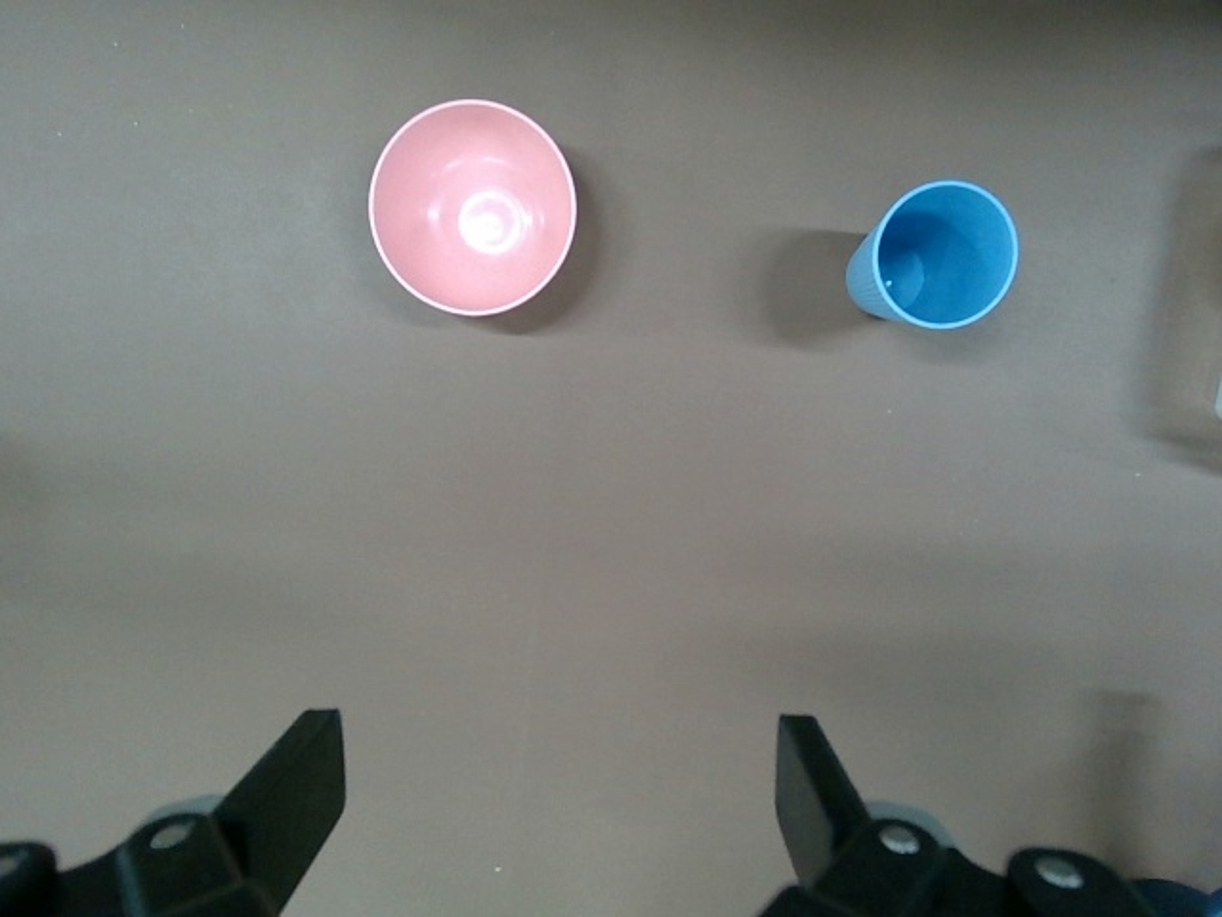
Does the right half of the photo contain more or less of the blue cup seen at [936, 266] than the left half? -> More.
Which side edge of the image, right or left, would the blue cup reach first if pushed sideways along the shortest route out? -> Right.
